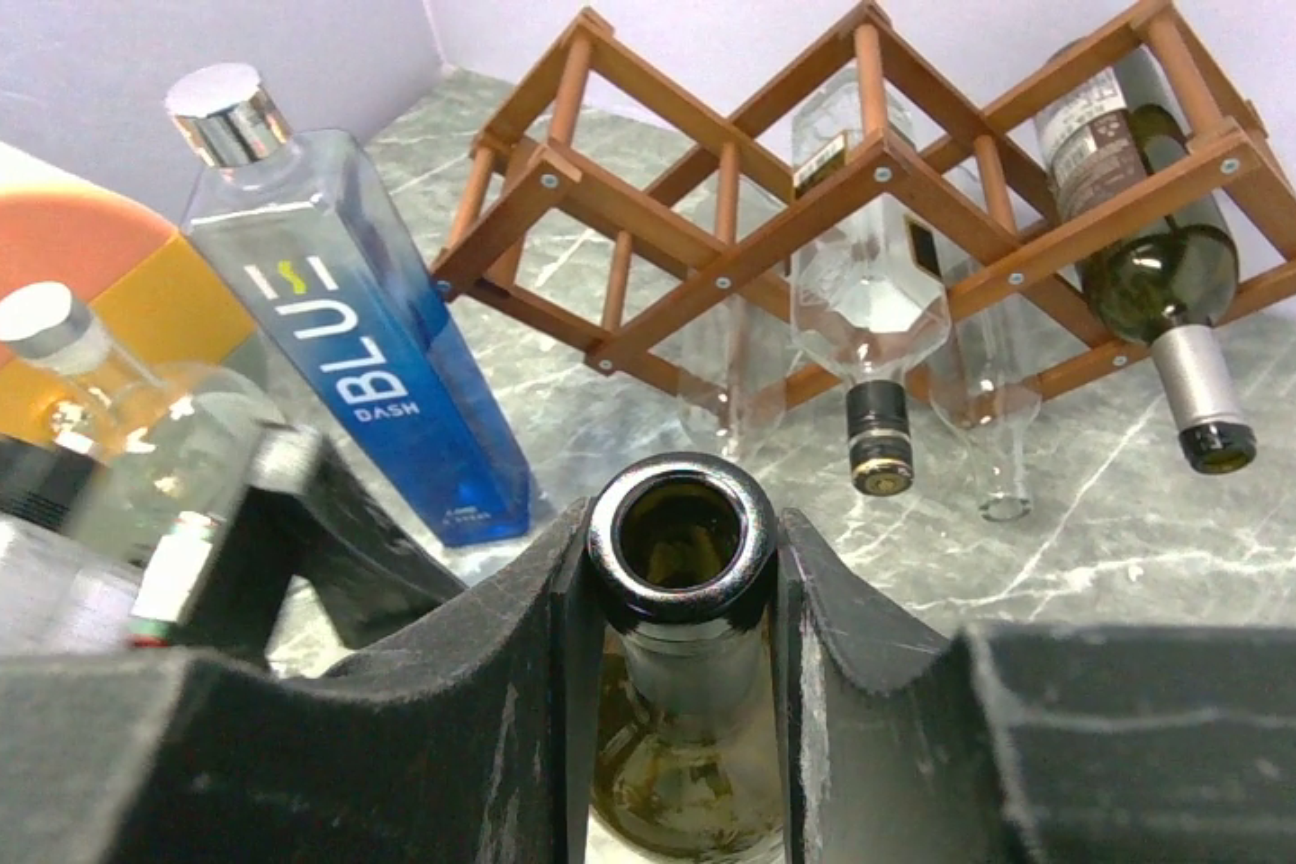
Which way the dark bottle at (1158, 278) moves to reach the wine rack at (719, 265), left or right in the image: left.
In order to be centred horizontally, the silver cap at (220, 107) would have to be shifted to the right.
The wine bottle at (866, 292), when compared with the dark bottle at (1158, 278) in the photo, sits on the left.
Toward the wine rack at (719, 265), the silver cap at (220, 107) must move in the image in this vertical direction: down.
